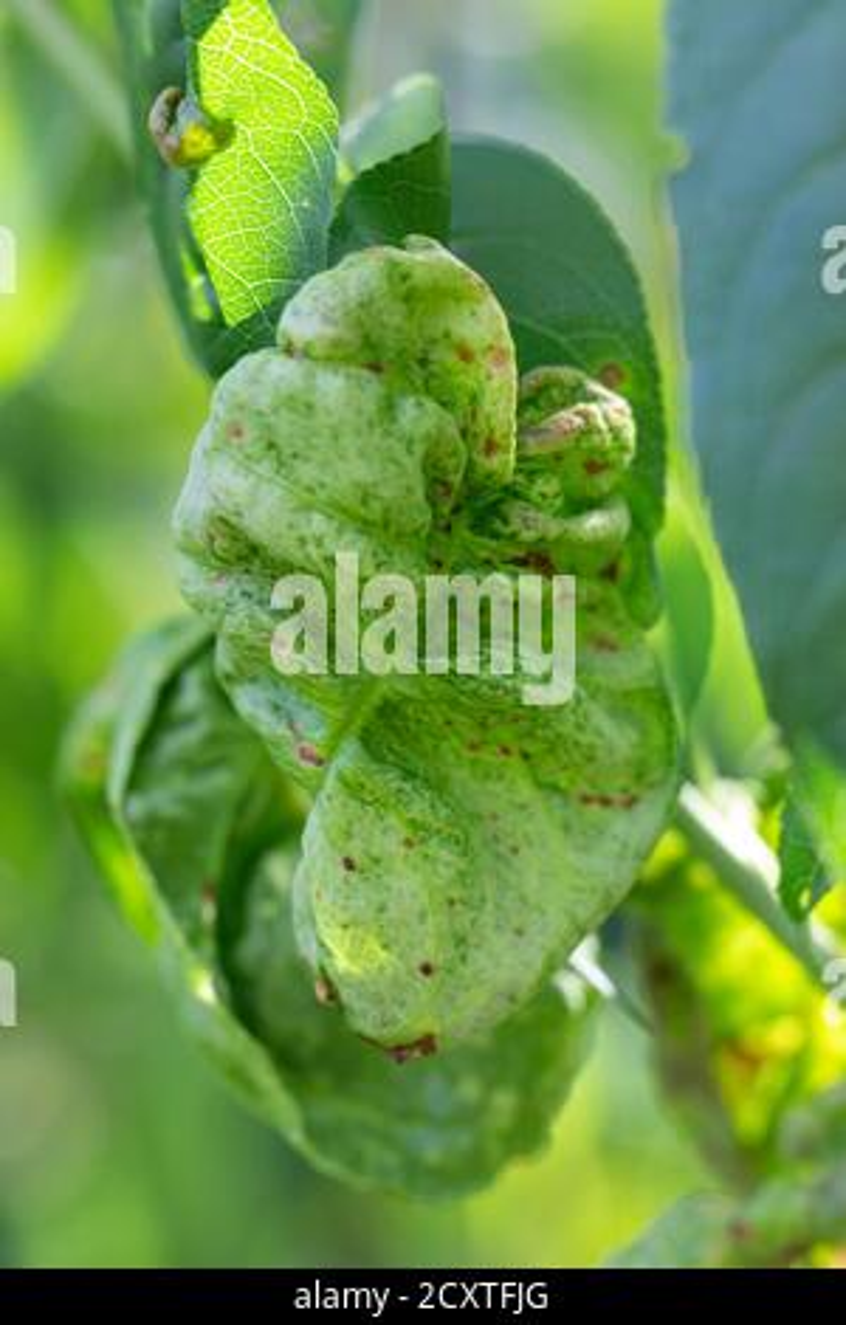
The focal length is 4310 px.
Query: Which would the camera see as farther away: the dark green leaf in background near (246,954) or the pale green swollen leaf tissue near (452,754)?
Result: The dark green leaf in background, it's more distant.
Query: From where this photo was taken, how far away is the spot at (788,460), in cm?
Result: The spot at (788,460) sits about 37.7cm away.
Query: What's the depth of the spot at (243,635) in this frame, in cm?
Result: Approximately 38.5cm.
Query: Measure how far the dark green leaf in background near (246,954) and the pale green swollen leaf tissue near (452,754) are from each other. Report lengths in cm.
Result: Close to 7.2cm.
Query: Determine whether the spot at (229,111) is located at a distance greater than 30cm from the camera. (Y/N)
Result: Y
